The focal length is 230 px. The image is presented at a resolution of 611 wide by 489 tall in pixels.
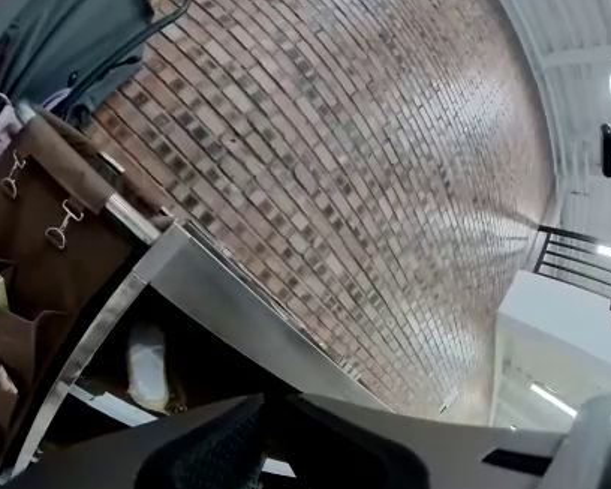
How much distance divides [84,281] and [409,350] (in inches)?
64.79

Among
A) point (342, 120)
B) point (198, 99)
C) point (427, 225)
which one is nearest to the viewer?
point (198, 99)

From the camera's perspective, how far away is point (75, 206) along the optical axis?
17.9 centimetres

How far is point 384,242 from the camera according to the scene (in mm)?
1068

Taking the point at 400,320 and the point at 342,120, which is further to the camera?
the point at 400,320

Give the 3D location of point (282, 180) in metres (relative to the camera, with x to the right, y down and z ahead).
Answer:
(-0.081, -0.232, 0.809)

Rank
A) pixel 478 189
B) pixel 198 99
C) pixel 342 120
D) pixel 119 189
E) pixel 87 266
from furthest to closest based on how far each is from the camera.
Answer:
1. pixel 478 189
2. pixel 342 120
3. pixel 198 99
4. pixel 119 189
5. pixel 87 266

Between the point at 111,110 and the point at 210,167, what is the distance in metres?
0.387

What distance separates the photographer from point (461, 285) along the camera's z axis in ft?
4.912

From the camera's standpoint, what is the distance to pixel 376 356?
3.957ft

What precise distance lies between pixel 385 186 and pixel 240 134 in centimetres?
66.2

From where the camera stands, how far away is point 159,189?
632 millimetres

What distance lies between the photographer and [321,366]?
0.361 meters

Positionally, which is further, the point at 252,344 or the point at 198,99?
the point at 198,99

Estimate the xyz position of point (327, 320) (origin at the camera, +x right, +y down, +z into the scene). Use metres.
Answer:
(0.104, 0.345, 0.996)

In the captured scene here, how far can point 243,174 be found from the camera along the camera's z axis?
2.449ft

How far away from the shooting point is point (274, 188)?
0.802m

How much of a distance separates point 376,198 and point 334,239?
279mm

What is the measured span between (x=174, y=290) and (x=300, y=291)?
0.700 meters

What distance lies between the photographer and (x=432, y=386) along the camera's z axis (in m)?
1.661

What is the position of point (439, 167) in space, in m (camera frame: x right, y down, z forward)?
(0.749, -0.442, 1.179)

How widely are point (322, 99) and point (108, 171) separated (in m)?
0.781
